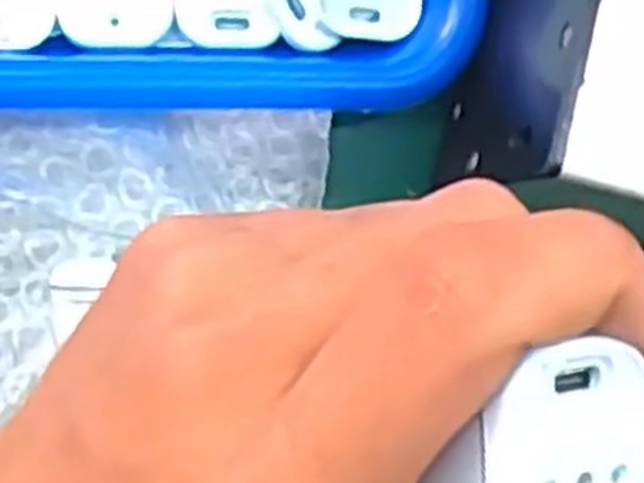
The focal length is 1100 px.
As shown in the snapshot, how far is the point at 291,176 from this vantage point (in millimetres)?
288

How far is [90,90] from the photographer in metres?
0.270

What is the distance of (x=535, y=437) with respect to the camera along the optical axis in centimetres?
15.2

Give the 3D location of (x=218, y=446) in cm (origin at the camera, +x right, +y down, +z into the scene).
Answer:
(-1.5, 2.9, 15.5)

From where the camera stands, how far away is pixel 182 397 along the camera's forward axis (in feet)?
0.527

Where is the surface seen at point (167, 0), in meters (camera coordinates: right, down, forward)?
(-0.039, -0.060, 0.273)

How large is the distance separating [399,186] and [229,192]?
4.8 cm

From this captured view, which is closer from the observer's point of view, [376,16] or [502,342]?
[502,342]

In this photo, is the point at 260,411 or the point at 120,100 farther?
the point at 120,100

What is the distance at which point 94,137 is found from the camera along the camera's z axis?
0.894 feet

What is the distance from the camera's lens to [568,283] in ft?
0.485

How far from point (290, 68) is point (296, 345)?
0.133 metres

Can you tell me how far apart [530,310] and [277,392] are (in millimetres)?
37

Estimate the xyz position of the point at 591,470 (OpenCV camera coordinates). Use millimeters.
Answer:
(38, 32, 158)

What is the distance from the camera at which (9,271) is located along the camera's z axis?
271mm

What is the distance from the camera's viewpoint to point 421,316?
0.470 ft

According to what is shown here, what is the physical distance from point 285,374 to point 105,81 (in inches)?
5.42

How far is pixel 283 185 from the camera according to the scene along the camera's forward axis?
290 mm

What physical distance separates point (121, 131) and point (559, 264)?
15.2cm

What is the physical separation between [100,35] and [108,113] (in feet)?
0.063

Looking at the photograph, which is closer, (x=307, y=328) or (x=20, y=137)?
(x=307, y=328)
